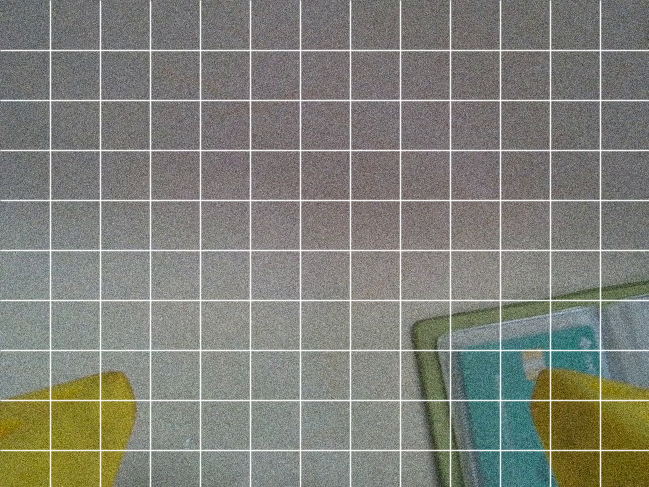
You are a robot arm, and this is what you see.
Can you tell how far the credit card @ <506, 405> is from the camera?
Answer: The photo places the credit card @ <506, 405> at a depth of 152mm.
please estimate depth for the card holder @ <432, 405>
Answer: Looking through the camera, the card holder @ <432, 405> is about 157mm away.
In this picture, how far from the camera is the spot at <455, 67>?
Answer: The distance from the camera to the spot at <455, 67> is 173mm.
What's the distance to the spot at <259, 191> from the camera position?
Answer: The spot at <259, 191> lies at roughly 162mm from the camera.
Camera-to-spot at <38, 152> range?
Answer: The range from the camera to the spot at <38, 152> is 159mm.
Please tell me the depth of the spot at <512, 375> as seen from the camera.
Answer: The spot at <512, 375> has a depth from the camera of 153mm.
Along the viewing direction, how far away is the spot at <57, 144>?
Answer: In this image, the depth of the spot at <57, 144> is roughly 159mm.
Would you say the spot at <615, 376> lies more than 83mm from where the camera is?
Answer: yep
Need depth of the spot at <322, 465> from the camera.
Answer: The camera is separated from the spot at <322, 465> by 152mm.
